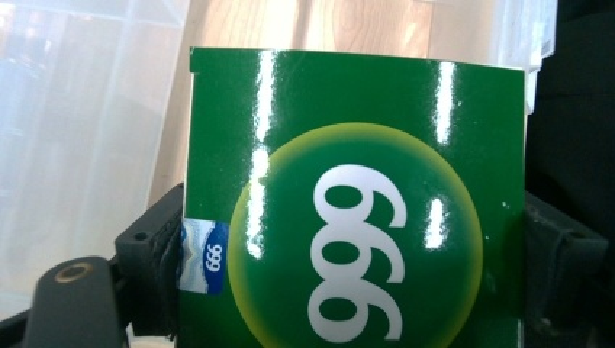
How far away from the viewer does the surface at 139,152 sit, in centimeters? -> 21.3 cm
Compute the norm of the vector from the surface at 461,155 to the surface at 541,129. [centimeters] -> 20.8 cm
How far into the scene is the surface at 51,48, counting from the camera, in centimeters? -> 22.3 cm
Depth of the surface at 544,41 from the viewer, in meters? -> 0.118 m
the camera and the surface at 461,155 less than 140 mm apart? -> Yep
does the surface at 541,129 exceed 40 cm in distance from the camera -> Nope
